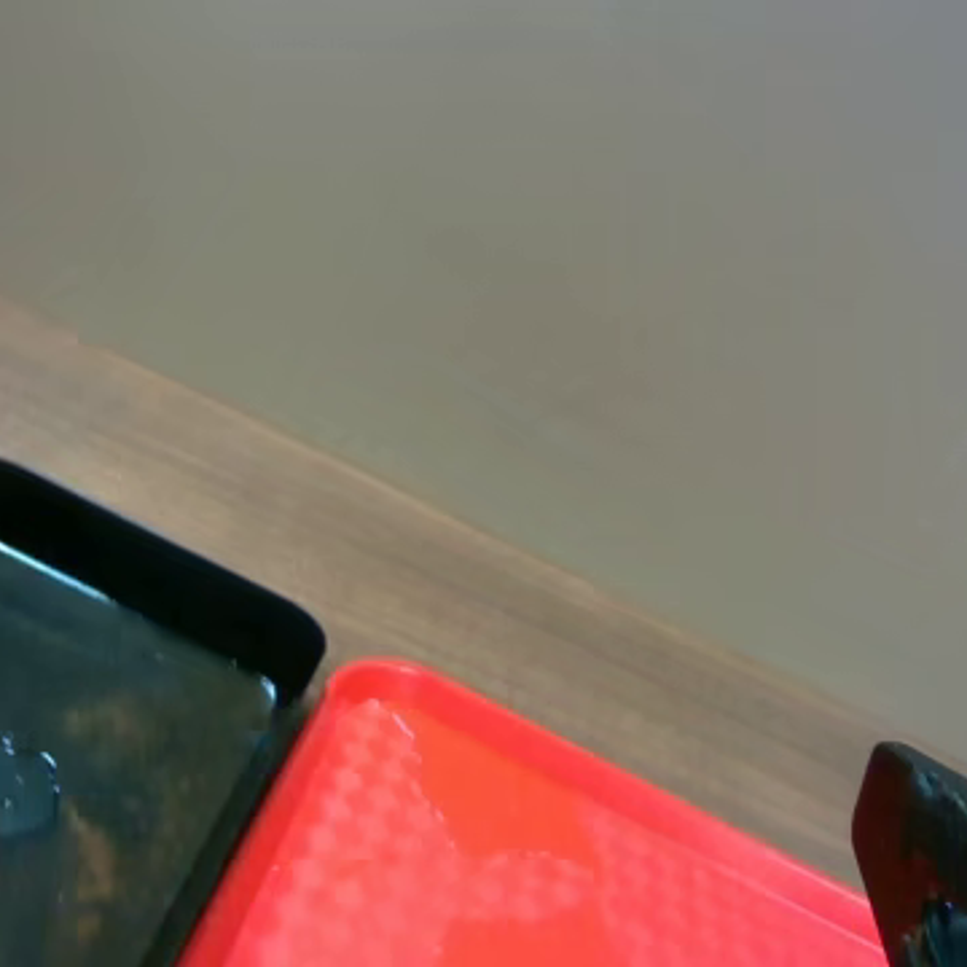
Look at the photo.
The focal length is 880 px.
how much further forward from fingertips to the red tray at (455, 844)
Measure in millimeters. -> 195 millimetres.
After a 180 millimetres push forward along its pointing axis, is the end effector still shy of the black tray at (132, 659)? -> Yes.
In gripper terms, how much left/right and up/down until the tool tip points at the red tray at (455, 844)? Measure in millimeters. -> Right: 14 millimetres, down: 228 millimetres.
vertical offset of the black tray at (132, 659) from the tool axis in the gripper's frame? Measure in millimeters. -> Down: 163 millimetres.
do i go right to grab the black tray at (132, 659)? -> No.
